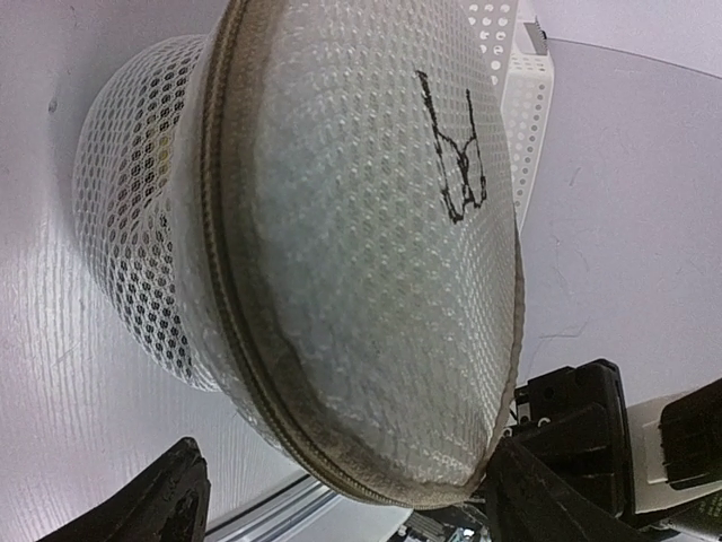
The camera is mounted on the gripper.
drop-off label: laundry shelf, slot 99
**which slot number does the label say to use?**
the label says slot 99.

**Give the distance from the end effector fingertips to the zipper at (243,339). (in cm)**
6.0

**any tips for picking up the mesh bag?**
grip it by the firmer zippered rim, since the mesh is soft and could snag or fold.

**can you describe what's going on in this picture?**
a robot gripper is up close to a white mesh bag with a zipper around its rim and a dark mark drawn on it. the bag is over a pale surface, with a white perforated object behind it. another black and white piece of equipment is off to the right.

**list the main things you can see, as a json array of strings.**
["white mesh bag with a zipper", "black gripper fingers", "white perforated object", "black and white equipment", "pale surface"]

